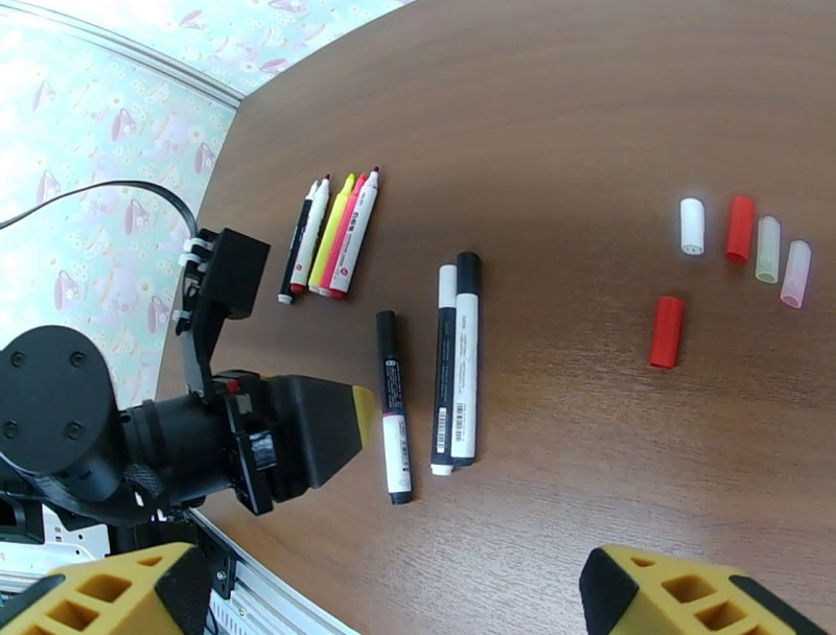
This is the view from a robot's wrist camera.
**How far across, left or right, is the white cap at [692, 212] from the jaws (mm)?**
right: 164 millimeters

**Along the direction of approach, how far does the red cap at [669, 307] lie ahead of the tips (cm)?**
13.7 centimeters

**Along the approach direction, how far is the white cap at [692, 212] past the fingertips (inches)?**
6.3 inches

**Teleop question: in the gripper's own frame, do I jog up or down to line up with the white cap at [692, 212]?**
up

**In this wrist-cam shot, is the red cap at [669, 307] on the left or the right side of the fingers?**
right

